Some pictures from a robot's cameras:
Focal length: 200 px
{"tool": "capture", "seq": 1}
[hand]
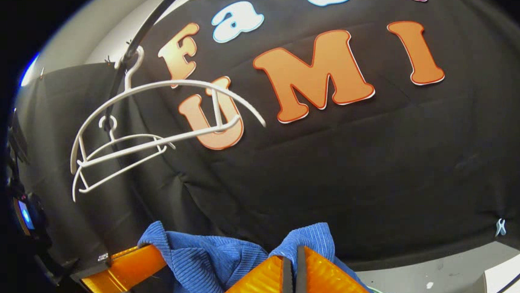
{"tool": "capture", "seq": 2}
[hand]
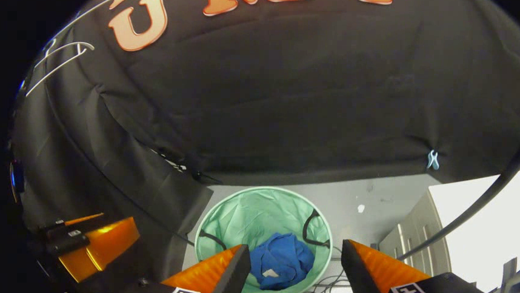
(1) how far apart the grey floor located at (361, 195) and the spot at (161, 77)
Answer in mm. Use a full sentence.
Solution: The distance of the grey floor located at (361, 195) from the spot at (161, 77) is about 1262mm.
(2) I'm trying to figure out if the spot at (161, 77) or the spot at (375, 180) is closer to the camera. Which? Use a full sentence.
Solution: Between the spot at (161, 77) and the spot at (375, 180), the one closer to the camera is the spot at (161, 77).
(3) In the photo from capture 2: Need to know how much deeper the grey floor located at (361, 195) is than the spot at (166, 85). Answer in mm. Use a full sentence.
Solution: The range offset of the grey floor located at (361, 195) beyond the spot at (166, 85) is 277mm.
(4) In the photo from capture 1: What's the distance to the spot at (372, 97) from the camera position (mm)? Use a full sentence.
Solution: Along the camera's viewing axis, the spot at (372, 97) is 574mm out.
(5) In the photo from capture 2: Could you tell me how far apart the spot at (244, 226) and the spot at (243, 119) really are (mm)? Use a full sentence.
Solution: Measured point to point, the spot at (244, 226) and the spot at (243, 119) are 511mm apart.
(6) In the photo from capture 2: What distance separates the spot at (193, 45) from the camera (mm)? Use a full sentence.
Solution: The photo places the spot at (193, 45) at a depth of 607mm.
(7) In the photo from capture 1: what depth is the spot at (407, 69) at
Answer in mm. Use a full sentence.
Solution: Relative to the camera, the spot at (407, 69) sits at a depth of 489mm.
